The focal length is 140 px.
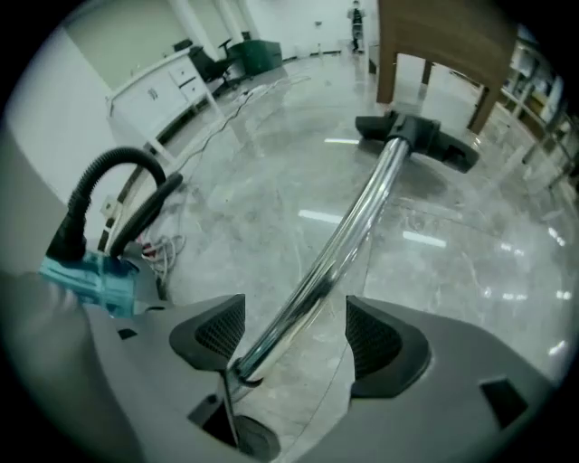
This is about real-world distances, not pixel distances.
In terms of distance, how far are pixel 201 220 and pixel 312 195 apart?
0.292 m

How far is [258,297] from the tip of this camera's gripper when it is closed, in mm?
136

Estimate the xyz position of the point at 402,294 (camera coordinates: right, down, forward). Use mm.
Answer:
(179, 101, 172)

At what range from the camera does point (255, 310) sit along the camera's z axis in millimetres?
212

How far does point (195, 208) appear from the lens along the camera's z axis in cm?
35.8

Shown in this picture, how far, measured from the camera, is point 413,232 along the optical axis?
0.199 meters

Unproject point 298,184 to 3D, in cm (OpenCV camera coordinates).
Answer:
(1.7, -10.3, 29.2)

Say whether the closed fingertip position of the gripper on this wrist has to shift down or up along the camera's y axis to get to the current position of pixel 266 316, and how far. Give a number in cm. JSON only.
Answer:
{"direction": "down", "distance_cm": 8.9}

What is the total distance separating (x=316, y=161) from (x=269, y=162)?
12.7 cm

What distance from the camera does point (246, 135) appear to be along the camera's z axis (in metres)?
0.463

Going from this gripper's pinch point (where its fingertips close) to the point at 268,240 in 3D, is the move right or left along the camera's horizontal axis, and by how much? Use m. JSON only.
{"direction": "left", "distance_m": 0.035}

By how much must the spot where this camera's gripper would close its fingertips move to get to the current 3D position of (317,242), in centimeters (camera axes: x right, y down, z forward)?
(5.4, -3.4, 12.5)

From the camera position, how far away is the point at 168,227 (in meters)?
0.368

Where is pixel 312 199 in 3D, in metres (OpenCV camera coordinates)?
(0.045, -0.065, 0.270)

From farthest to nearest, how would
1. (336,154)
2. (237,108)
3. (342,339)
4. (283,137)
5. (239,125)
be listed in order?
1. (237,108)
2. (239,125)
3. (283,137)
4. (336,154)
5. (342,339)

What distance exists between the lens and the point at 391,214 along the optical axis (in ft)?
0.733

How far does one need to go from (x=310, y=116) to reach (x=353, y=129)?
0.182m

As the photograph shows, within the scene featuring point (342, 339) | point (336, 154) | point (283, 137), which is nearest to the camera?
point (342, 339)

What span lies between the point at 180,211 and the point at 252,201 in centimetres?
28.8

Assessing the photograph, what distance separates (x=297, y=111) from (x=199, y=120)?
1.258m

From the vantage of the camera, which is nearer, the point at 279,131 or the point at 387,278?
the point at 387,278

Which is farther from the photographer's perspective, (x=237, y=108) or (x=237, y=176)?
(x=237, y=108)

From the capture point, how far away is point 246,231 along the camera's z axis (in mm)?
276

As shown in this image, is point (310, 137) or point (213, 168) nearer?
point (310, 137)

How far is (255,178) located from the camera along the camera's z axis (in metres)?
0.334

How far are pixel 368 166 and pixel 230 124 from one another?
0.740 meters

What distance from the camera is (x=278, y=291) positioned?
0.216 m
